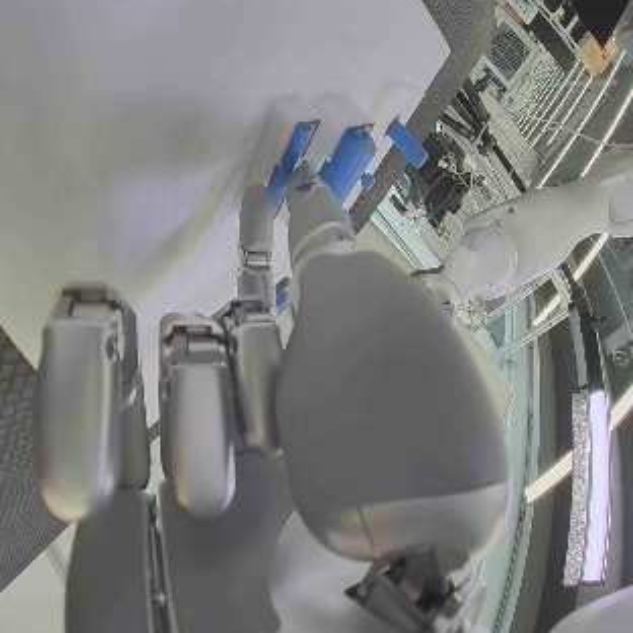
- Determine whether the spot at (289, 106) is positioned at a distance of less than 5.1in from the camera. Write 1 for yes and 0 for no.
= 1
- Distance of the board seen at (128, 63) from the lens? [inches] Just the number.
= 1.7
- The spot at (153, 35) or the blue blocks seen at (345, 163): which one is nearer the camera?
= spot at (153, 35)
